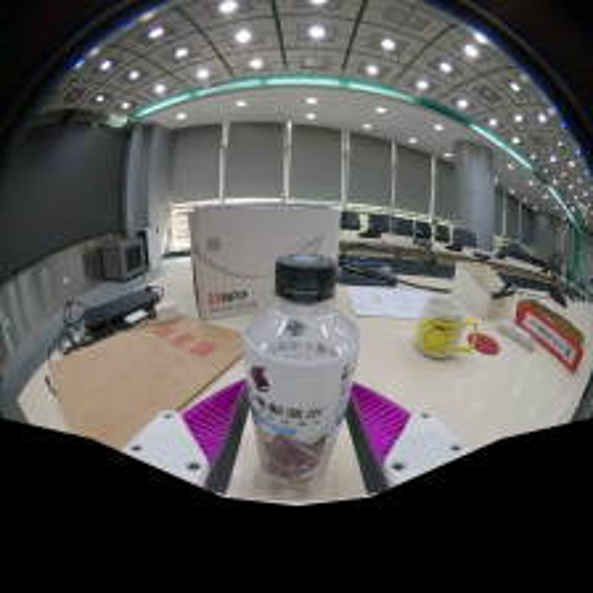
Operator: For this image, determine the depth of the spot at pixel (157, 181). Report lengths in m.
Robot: Roughly 3.662 m from the viewpoint.
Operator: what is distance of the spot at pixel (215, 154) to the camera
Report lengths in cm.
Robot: About 424.0 cm.
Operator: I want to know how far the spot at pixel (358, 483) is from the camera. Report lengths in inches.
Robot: The spot at pixel (358, 483) sits about 6.0 in away.
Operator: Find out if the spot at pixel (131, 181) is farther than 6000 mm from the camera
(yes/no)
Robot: no
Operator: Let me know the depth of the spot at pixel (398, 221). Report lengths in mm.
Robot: 4961 mm from the camera.
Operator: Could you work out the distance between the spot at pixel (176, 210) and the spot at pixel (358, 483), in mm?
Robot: Straight line: 5622 mm.
